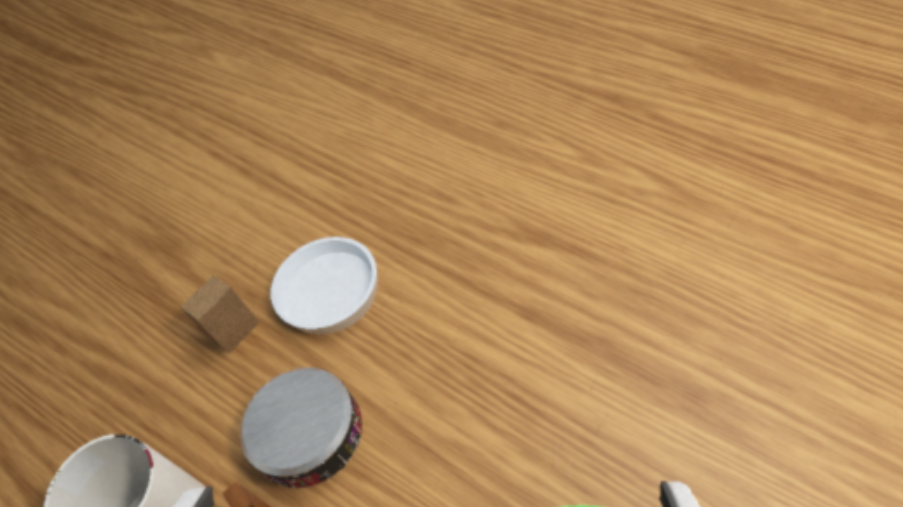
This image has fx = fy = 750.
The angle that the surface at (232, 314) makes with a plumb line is 0°.
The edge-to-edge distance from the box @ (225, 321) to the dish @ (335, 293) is 1.8 centimetres.
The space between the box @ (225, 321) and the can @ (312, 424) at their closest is 7.1 centimetres.
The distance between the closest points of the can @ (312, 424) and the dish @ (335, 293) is 4.2 centimetres.
